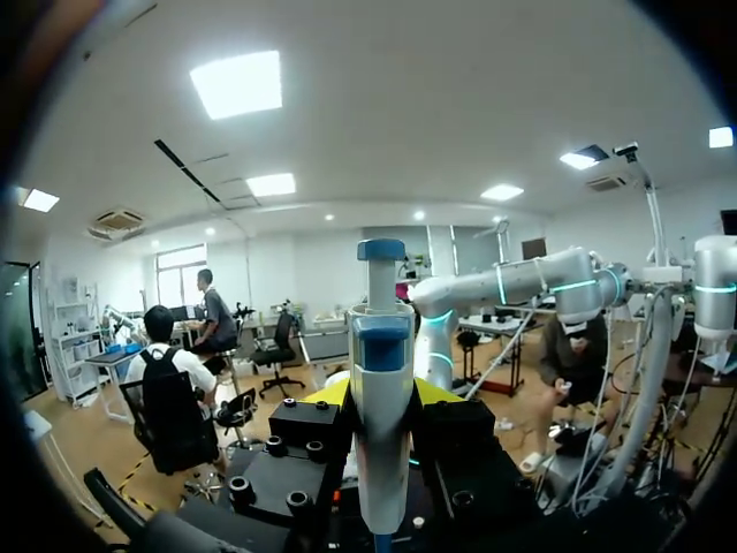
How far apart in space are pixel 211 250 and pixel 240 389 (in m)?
3.45

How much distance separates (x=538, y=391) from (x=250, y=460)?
2.60 m

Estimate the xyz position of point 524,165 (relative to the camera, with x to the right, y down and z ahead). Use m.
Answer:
(1.985, -1.693, 2.621)

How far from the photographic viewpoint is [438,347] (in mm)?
550

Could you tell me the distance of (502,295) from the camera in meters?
0.56

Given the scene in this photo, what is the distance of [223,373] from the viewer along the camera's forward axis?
2082mm

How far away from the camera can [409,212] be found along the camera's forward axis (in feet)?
15.31

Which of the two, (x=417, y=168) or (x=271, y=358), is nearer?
(x=271, y=358)

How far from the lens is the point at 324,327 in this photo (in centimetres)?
361.2

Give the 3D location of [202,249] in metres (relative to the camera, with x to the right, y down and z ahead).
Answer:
(-4.040, -0.888, 4.435)

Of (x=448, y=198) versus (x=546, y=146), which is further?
(x=448, y=198)

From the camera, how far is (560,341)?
1256 mm

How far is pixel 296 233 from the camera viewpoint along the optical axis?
5.06 meters

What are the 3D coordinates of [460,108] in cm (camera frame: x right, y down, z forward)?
(68.1, -152.9, 158.6)

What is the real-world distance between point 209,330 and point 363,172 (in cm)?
255.0

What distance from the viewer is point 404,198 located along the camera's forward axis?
160.26 inches

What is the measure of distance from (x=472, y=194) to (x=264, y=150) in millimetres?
3493

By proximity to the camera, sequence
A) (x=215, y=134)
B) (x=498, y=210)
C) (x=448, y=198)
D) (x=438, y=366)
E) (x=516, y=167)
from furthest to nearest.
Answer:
(x=498, y=210)
(x=448, y=198)
(x=516, y=167)
(x=215, y=134)
(x=438, y=366)

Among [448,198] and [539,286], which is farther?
[448,198]

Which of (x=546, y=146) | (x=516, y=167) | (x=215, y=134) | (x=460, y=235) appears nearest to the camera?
(x=215, y=134)

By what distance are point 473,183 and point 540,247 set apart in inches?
133.81

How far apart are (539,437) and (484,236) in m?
6.18

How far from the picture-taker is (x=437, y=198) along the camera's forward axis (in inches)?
164.07
